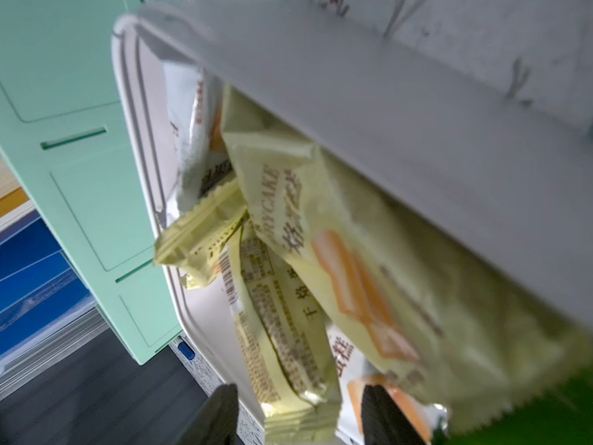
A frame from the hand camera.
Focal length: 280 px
remaining TCP advance to the pale yellow packet at 279,318 in centimeters?
About 1.2 centimetres.

Give the lateral move that would center the gripper on the pale yellow packet at 279,318. Answer in centimeters.
0.8 centimetres left.

Tool frame: the pale yellow packet at 279,318's up/down offset from the tool axis in centimeters?
2.2 centimetres up.

